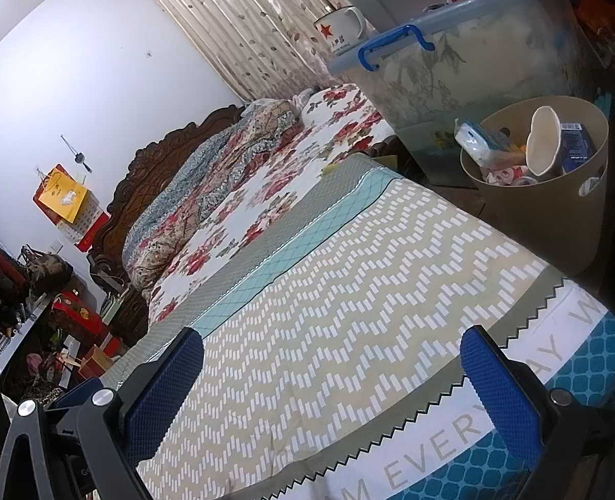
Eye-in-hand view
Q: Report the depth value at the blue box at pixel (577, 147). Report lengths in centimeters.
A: 26.6
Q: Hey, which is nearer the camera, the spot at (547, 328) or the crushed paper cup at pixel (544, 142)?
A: spot at (547, 328)
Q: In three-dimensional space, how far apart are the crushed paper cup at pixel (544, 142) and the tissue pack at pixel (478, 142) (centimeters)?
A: 8.9
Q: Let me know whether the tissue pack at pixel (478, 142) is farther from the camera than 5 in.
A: Yes
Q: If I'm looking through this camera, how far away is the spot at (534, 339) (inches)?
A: 6.3
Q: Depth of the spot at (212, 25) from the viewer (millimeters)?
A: 1760
